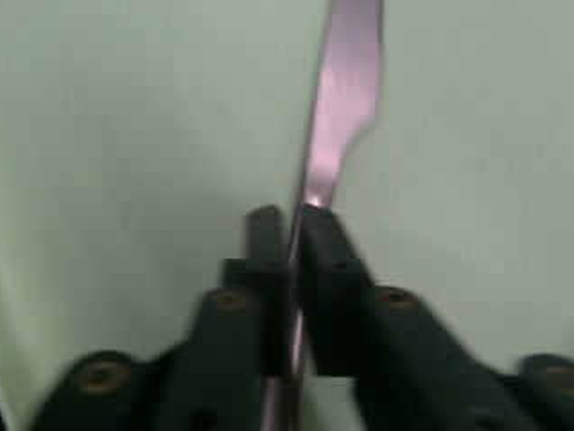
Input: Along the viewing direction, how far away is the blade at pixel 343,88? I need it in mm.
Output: About 139 millimeters.
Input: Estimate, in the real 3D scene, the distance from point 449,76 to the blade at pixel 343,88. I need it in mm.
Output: About 35 millimeters.
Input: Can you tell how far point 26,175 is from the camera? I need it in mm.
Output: About 143 millimeters.
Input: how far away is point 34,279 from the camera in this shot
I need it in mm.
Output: About 137 millimeters.
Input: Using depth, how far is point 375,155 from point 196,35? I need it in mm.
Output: About 81 millimeters.
